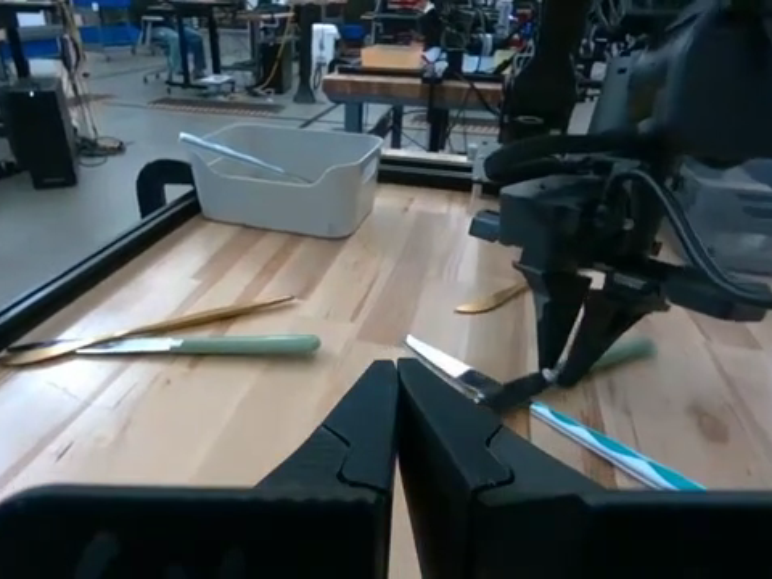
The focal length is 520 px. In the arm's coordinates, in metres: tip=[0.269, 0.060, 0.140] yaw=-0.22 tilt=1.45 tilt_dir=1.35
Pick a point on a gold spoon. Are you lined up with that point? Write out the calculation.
Gold spoon: at (39, 354)
Where the gripper would land, going straight down: below the image
Offset right in the image ≈ -0.230 m
Offset up in the image ≈ 0.216 m
Image right, in the arm's axes = (cos(yaw), sin(yaw)) = (cos(-0.22), sin(-0.22)) = (0.976, -0.218)
Image up, in the arm's axes = (-sin(yaw), cos(yaw)) = (0.218, 0.976)
Move = offset right × image right + offset up × image up = -0.230 × (0.976, -0.218) + 0.216 × (0.218, 0.976) = (-0.177, 0.261) m
Target = tip + move = (0.269, 0.060) + (-0.177, 0.261) = (0.092, 0.321) m
Length of the move = √((-0.177)² + 0.261²) = 0.315 m
Lined up (within 0.02 m)? 0.315 ≥ 0.02, so no
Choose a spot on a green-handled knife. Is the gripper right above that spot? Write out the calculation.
Green-handled knife: at (293, 344)
Where the gripper would land, going straight down: below the image
Offset right in the image ≈ -0.050 m
Offset up in the image ≈ 0.223 m
Image right, in the arm's axes = (cos(yaw), sin(yaw)) = (cos(-0.22), sin(-0.22)) = (0.976, -0.218)
Image up, in the arm's axes = (-sin(yaw), cos(yaw)) = (0.218, 0.976)
Move = offset right × image right + offset up × image up = -0.050 × (0.976, -0.218) + 0.223 × (0.218, 0.976) = (0.000, 0.229) m
Target = tip + move = (0.269, 0.060) + (0.000, 0.229) = (0.269, 0.289) m
Length of the move = √(0.000² + 0.229²) = 0.229 m
Lined up (within 0.02 m)? 0.229 ≥ 0.02, so no
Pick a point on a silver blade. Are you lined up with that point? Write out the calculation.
Silver blade: at (483, 385)
Where the gripper would land, going straight down: below the image
Offset right in the image ≈ 0.079 m
Offset up in the image ≈ 0.195 m
Image right, in the arm's axes = (cos(yaw), sin(yaw)) = (cos(-0.22), sin(-0.22)) = (0.976, -0.218)
Image up, in the arm's axes = (-sin(yaw), cos(yaw)) = (0.218, 0.976)
Move = offset right × image right + offset up × image up = 0.079 × (0.976, -0.218) + 0.195 × (0.218, 0.976) = (0.120, 0.173) m
Target = tip + move = (0.269, 0.060) + (0.120, 0.173) = (0.389, 0.233) m
Length of the move = √(0.120² + 0.173²) = 0.211 m
Lined up (within 0.02 m)? 0.211 ≥ 0.02, so no
